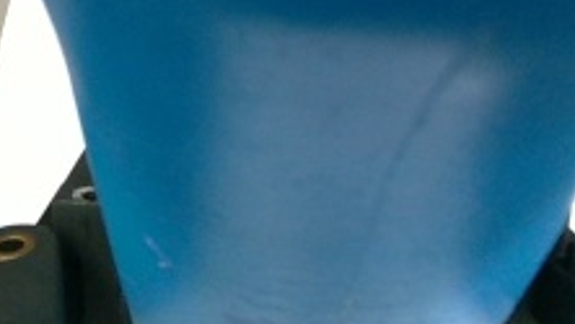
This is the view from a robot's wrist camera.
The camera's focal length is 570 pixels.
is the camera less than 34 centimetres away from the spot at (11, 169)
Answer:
yep
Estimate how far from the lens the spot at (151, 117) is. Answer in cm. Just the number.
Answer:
4.8
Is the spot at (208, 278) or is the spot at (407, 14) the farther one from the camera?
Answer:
spot at (208, 278)
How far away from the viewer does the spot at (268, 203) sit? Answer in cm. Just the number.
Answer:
5.3
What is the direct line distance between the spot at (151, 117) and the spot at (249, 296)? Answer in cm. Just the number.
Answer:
2.6
